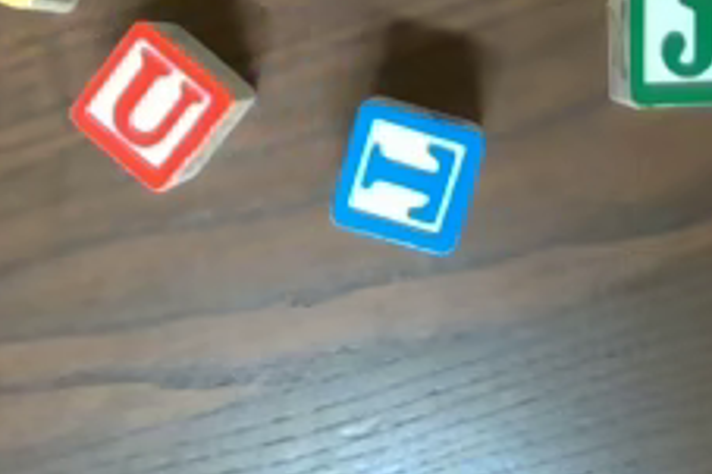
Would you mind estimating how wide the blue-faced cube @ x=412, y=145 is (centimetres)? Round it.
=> 3 centimetres
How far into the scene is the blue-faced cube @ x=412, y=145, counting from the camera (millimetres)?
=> 238 millimetres
